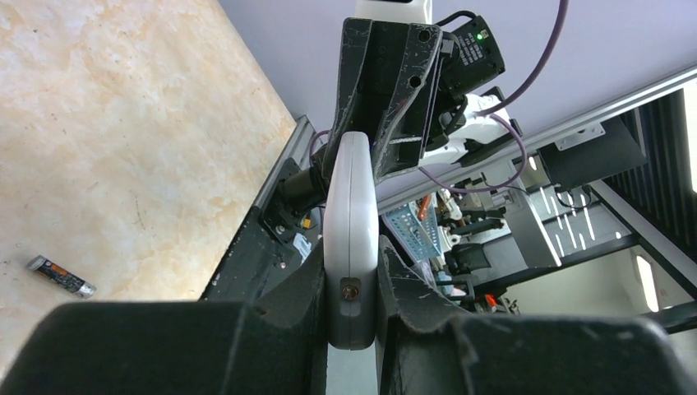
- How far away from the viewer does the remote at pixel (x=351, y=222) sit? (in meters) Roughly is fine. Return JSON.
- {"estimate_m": 0.10}
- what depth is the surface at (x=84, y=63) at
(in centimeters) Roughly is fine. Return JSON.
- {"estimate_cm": 33}
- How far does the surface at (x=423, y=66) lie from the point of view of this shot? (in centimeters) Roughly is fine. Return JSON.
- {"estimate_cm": 24}
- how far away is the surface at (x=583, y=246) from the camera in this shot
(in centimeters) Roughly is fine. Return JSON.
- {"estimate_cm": 439}
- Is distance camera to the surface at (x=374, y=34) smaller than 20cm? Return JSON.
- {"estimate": false}
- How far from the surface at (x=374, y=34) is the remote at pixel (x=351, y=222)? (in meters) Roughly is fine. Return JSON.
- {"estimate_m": 0.19}
